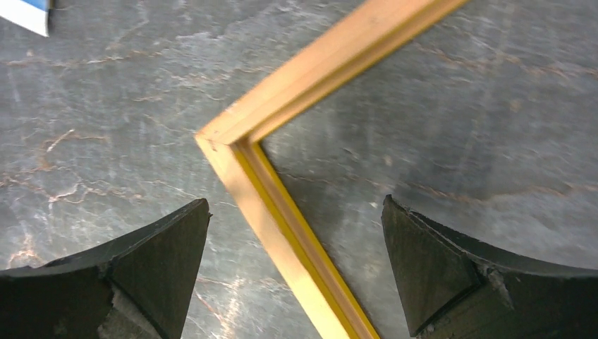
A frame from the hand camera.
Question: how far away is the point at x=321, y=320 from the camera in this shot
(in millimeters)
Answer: 160 mm from the camera.

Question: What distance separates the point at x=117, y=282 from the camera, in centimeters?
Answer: Looks like 7.3 cm.

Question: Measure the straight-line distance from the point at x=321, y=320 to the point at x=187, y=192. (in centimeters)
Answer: About 11.0 cm apart.

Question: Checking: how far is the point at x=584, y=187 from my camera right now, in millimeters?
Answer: Around 129 mm.

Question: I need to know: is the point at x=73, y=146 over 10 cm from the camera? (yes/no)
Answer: yes

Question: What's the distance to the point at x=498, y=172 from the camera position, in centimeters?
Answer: The camera is 13.7 cm from the point at x=498, y=172.

